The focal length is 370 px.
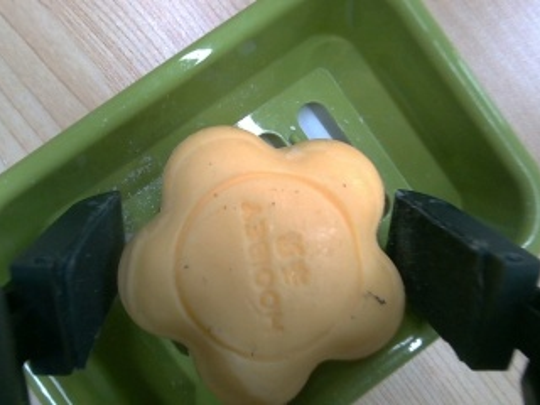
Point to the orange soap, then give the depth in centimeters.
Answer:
(262, 260), 6.7 centimeters

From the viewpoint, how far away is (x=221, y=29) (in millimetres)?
82

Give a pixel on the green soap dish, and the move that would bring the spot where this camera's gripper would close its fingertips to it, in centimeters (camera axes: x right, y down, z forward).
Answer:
(5,210), offset (-5.8, -0.7, -3.6)

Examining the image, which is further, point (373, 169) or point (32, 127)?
point (32, 127)

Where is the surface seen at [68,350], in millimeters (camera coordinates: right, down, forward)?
(-37, 27, 64)

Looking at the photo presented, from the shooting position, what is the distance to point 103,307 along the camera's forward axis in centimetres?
7.6

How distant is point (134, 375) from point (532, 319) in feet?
0.305

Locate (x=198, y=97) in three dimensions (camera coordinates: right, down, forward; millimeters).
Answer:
(-19, -27, 93)

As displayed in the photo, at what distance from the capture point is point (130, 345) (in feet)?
0.322

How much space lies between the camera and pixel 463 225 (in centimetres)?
8.0

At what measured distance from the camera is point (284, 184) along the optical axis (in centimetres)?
6.9

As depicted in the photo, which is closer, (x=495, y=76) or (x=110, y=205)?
(x=110, y=205)

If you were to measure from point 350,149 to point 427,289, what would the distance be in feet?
0.118

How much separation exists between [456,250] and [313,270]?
31 mm

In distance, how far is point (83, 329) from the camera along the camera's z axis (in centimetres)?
6.7

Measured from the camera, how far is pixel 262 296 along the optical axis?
0.067 meters

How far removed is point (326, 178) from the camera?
0.073 meters
